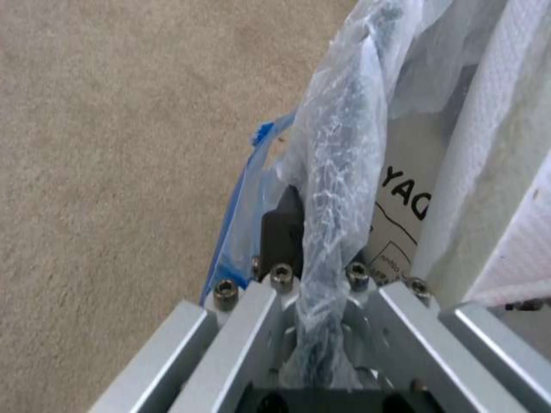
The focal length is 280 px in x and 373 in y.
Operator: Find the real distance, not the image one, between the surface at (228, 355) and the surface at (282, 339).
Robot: Approximately 3.2 centimetres
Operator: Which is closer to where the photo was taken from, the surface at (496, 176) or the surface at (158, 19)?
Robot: The surface at (496, 176)
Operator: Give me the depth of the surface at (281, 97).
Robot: Approximately 46.8 centimetres
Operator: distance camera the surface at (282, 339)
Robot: Approximately 9.7 centimetres
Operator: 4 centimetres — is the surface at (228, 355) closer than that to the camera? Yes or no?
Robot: No
